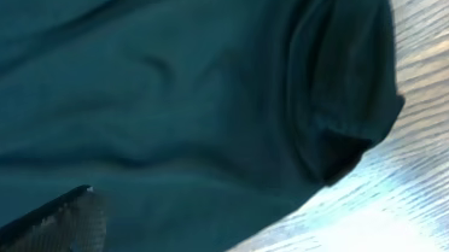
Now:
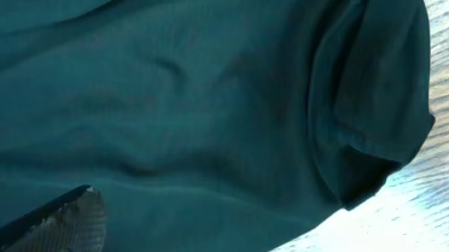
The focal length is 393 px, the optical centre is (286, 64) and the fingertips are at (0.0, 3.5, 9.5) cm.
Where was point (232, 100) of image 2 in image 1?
[217, 92]
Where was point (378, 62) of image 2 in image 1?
[348, 50]
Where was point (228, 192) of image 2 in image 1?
[218, 178]
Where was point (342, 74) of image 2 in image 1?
[316, 63]
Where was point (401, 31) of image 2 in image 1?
[367, 21]
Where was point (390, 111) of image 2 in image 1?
[362, 94]
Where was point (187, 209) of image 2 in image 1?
[181, 196]
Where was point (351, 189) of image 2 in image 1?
[330, 168]
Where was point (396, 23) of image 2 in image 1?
[362, 13]
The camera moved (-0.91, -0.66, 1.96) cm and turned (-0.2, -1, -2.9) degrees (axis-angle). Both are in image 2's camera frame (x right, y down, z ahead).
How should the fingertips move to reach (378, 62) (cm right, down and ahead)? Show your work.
Same point in image 1: (348, 50)
Lens distortion: small
Corrected for the turn = (348, 50) rotated by (0.2, 1, 2.9) degrees = (356, 52)
Disparity in x = 356 - 378 = -22 px
Pixels from centre = 356 - 286 = 70 px
Depth = (focal length * move right - pixels from centre * move ahead) / disparity = (393 * (-0.91) - 70 * 1.96) / (-22) = (-357.63 - 137.2) / (-22) = -494.83 / (-22) = 22.5 cm
Right of the camera = (x - centre x) * depth / focal length = (378 - 286) * 22.5 / 393 = 5.3 cm
Down from the camera = (y - centre y) * depth / focal length = (62 - 64) * 22.5 / 393 = -0.1 cm
From the fingertips = (right, down, depth) - fingertips = (5.3, -0.1, 22.5) - (0.0, 3.5, 9.5) = (5.3, -3.6, 13.0) cm
Between the fingers? no
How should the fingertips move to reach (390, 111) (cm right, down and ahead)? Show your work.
Same point in image 1: (362, 94)
Lens distortion: small
Corrected for the turn = (362, 94) rotated by (0.2, 1, 2.9) degrees = (368, 97)
Disparity in x = 368 - 390 = -22 px
Pixels from centre = 368 - 286 = 82 px
Depth = (focal length * move right - pixels from centre * move ahead) / disparity = (393 * (-0.91) - 82 * 1.96) / (-22) = (-357.63 - 160.72) / (-22) = -518.35 / (-22) = 23.6 cm
Right of the camera = (x - centre x) * depth / focal length = (390 - 286) * 23.6 / 393 = 6.2 cm
Down from the camera = (y - centre y) * depth / focal length = (111 - 64) * 23.6 / 393 = 2.8 cm
From the fingertips = (right, down, depth) - fingertips = (6.2, 2.8, 23.6) - (0.0, 3.5, 9.5) = (6.2, -0.7, 14.1) cm
Between the fingers? no
